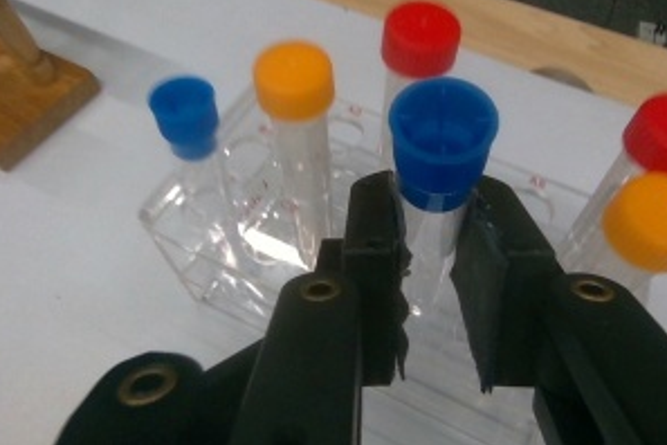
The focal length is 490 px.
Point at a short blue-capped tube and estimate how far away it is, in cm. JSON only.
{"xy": [183, 104], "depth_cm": 12.4}
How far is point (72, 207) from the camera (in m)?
0.237
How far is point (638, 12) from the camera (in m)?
1.394
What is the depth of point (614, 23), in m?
1.357
